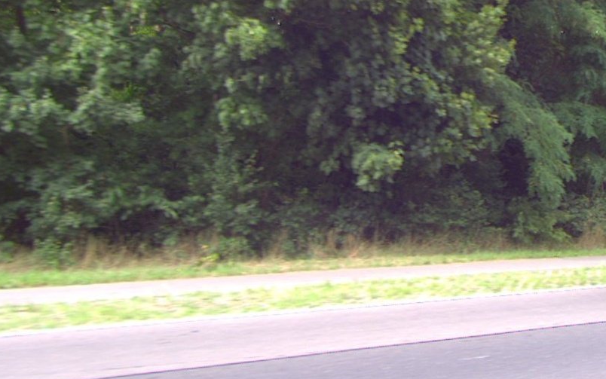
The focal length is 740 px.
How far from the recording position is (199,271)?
445 inches

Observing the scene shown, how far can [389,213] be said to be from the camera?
15.8 m

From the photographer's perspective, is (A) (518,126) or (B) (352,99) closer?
(B) (352,99)

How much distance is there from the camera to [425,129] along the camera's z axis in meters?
13.3

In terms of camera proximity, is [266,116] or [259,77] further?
[266,116]

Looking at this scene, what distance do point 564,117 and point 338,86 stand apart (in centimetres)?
699

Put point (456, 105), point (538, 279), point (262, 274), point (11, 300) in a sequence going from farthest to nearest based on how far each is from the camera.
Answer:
1. point (456, 105)
2. point (262, 274)
3. point (538, 279)
4. point (11, 300)

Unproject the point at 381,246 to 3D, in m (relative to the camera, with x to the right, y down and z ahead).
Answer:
(1.58, 1.08, 14.69)

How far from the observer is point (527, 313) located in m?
7.25

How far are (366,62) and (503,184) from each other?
7.39m

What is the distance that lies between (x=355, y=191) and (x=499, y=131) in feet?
11.0

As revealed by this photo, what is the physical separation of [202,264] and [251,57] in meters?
3.39

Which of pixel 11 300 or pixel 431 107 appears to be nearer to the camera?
pixel 11 300

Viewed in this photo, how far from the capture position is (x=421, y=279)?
980 centimetres

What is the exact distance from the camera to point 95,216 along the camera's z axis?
43.9ft

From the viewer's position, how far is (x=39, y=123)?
41.4 ft

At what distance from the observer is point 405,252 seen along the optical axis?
14.3 meters

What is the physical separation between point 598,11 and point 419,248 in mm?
5827

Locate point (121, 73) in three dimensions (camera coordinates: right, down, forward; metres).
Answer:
(-3.14, -1.96, 13.36)

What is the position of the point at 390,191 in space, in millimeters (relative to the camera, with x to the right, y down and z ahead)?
(1912, 33, 15945)

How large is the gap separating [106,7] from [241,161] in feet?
13.2

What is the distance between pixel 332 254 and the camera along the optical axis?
14.3 m

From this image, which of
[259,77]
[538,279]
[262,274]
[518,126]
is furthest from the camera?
[518,126]
